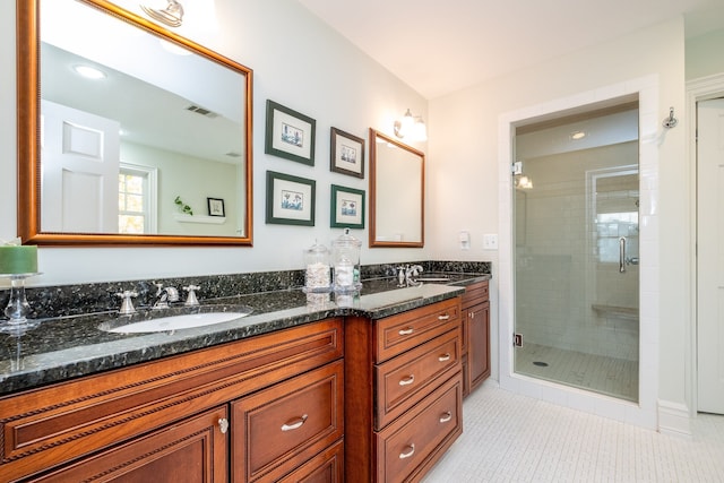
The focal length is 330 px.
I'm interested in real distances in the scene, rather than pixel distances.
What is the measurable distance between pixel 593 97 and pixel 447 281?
1609mm

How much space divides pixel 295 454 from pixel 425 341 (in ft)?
2.36

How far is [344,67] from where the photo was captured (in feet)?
7.18

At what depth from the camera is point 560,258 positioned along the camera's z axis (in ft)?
10.3

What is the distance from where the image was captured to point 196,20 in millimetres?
1449

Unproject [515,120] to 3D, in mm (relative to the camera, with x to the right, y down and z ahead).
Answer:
(1201, -949, 2584)

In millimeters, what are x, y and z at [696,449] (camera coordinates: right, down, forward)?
(1834, 1142, 1809)

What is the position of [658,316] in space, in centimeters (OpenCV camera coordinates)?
(183, 46, 204)

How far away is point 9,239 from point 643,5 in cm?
314

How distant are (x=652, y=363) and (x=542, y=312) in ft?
3.48

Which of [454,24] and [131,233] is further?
[454,24]

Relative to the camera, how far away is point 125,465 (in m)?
0.74

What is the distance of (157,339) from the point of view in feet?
2.63

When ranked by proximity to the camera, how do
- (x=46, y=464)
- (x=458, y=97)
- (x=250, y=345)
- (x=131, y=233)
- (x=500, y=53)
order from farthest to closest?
1. (x=458, y=97)
2. (x=500, y=53)
3. (x=131, y=233)
4. (x=250, y=345)
5. (x=46, y=464)

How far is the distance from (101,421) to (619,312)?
3533 millimetres

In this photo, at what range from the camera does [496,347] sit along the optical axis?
2.64 metres

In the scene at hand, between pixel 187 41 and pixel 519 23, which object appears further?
pixel 519 23

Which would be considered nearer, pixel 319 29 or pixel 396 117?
pixel 319 29

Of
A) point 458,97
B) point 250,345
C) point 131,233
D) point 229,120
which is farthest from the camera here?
point 458,97

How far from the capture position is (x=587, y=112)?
99.4 inches

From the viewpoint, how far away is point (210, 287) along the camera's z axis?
57.0 inches

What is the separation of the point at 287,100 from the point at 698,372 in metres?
3.16

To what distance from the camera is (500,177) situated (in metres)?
2.63
